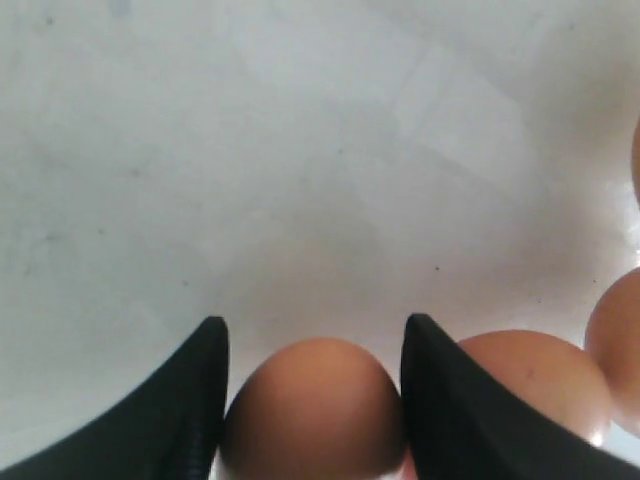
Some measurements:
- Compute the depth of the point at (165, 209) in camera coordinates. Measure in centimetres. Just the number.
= 11.0
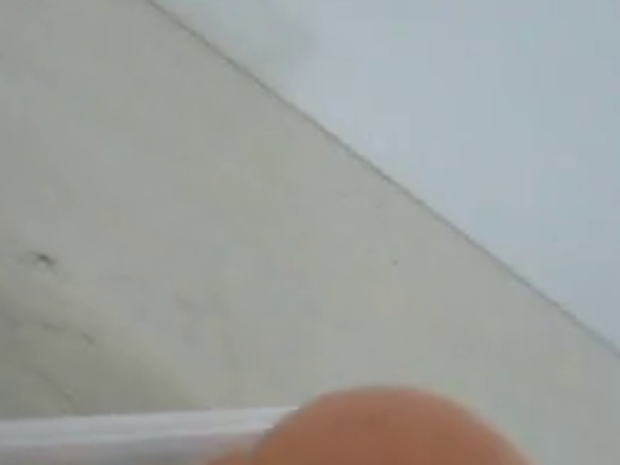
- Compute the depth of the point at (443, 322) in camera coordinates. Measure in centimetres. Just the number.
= 47.7
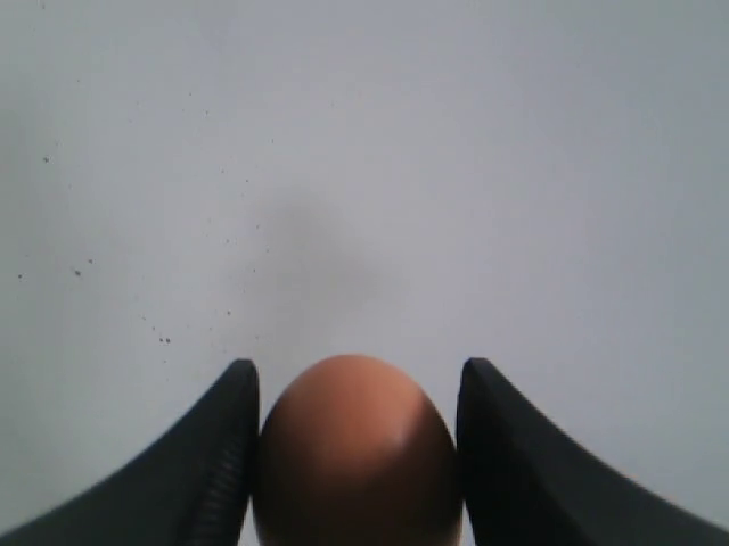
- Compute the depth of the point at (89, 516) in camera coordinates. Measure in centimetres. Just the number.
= 6.5
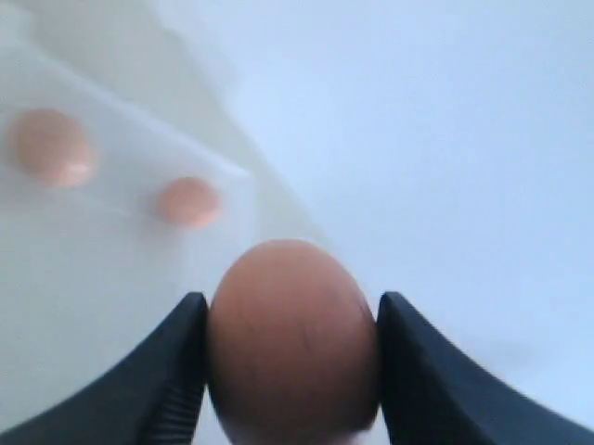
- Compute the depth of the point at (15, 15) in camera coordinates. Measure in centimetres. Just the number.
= 36.0
